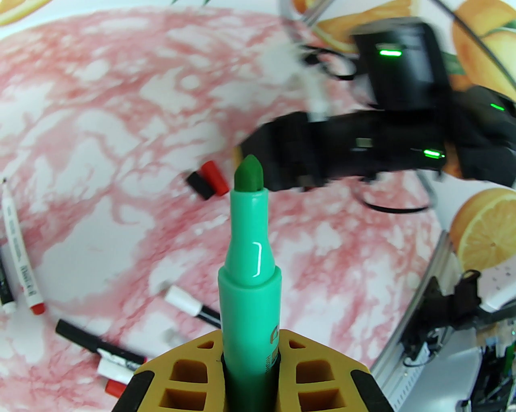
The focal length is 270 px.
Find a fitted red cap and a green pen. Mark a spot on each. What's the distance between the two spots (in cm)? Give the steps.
Fitted red cap: at (38, 309), depth ≈ 15.5 cm
Green pen: at (250, 277), depth ≈ 5.3 cm
Difference across the image ≈ 18.7 cm
Depth difference = 15.5 - 5.3 = 10.2 cm
Total distance = sqrt(difference across the image^2 + depth difference^2) = sqrt(18.7^2 + 10.2^2) = 21.3 cm
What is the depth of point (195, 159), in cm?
29.4
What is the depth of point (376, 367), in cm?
31.2
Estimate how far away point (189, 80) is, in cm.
33.4
